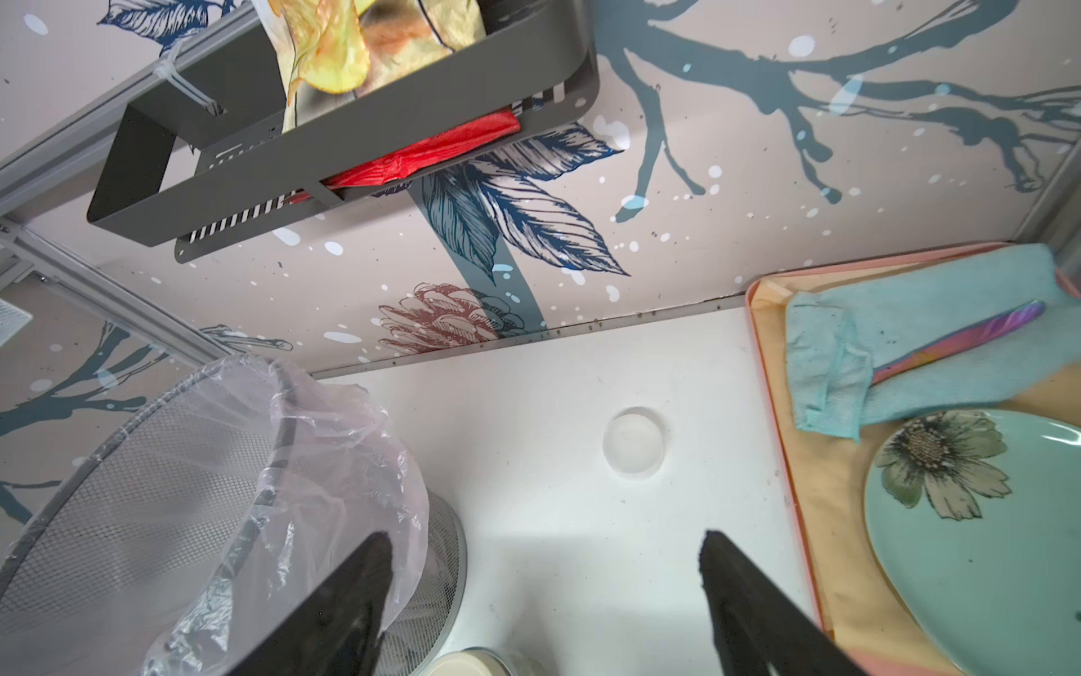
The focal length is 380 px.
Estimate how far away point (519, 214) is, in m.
0.469
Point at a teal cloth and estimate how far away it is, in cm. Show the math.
Position in the image: (853, 327)
Edge pixels: (917, 270), (947, 408)
Size in the image = sqrt((947 - 917)^2 + (408 - 270)^2) = 141 px
Actual size: about 14.2 cm
Depth = focal length * actual size / size in the image = 380 * 14.2 / 141 = 38.3 cm
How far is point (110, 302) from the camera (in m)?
0.601
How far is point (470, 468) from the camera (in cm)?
48.9
